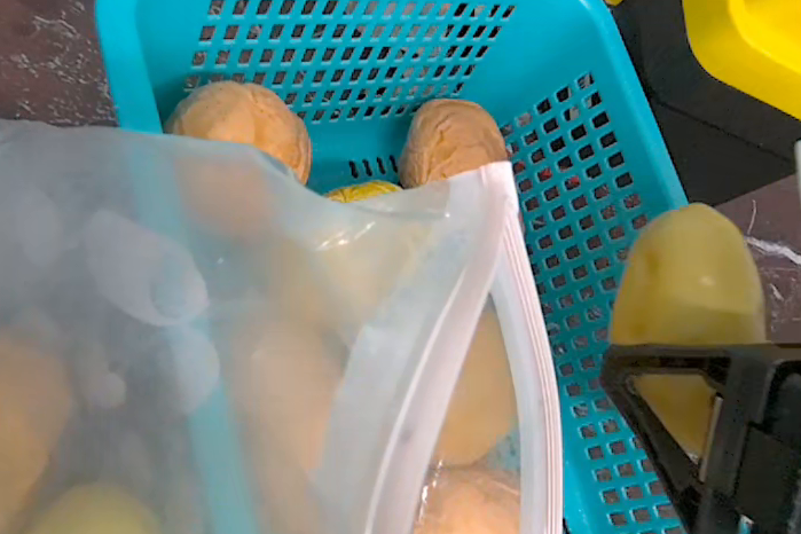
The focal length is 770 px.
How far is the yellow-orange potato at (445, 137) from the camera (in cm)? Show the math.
True size: about 5.1 cm
Edge pixels: (402, 150), (496, 123)
Size in the image = sqrt((496 - 402)^2 + (150 - 123)^2) = 98 px
Depth = focal length * true size / size in the image = 770 * 5.1 / 98 = 40.1 cm
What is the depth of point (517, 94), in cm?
43.6
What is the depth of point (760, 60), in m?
0.371
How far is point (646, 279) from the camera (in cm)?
32.2
